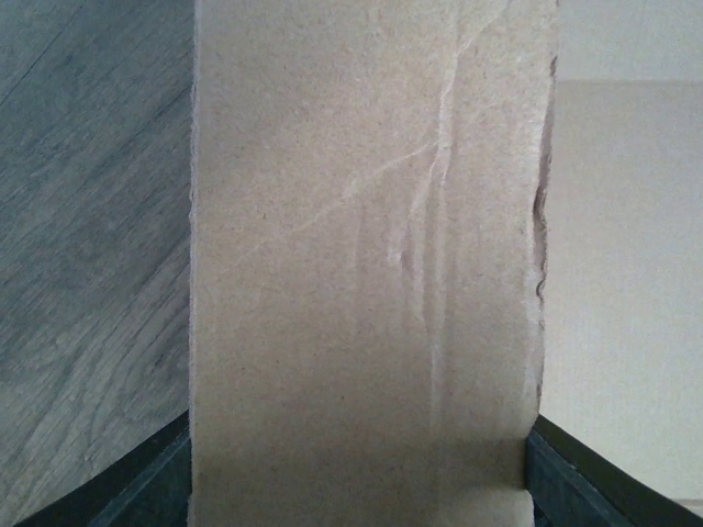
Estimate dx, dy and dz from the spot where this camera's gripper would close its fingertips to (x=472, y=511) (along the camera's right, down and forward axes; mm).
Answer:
(19, 5, -25)

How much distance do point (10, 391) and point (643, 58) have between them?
0.428 metres

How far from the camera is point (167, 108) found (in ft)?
0.842

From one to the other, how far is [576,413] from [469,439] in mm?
230

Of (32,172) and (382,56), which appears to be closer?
(382,56)

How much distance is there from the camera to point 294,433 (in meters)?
0.070

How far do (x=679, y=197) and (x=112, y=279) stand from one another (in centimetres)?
34.5

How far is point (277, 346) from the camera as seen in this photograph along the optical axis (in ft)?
0.227

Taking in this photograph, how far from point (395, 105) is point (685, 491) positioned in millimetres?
319

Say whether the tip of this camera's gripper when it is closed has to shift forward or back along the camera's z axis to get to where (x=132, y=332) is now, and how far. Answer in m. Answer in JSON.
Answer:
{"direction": "forward", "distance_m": 0.162}

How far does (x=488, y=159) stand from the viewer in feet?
0.214

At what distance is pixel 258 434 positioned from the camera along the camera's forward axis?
2.77 inches

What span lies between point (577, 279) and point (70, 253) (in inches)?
12.01

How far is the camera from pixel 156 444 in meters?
0.072

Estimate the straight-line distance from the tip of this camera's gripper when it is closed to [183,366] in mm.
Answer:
194

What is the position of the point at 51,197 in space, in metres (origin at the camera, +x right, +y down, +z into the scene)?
(-0.184, -0.042, 0.257)

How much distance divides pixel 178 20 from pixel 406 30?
0.820 ft

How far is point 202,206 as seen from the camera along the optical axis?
68 millimetres

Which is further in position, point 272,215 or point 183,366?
point 183,366

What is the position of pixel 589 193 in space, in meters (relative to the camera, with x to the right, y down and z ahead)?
(0.139, -0.044, 0.254)

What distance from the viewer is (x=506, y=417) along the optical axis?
69 millimetres

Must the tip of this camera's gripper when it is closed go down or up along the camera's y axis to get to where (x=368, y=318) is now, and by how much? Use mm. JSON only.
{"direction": "up", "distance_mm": 27}

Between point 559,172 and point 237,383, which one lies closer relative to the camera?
point 237,383

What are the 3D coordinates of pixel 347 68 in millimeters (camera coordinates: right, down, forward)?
(-1, -31, 66)

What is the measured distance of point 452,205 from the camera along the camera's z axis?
0.066 meters
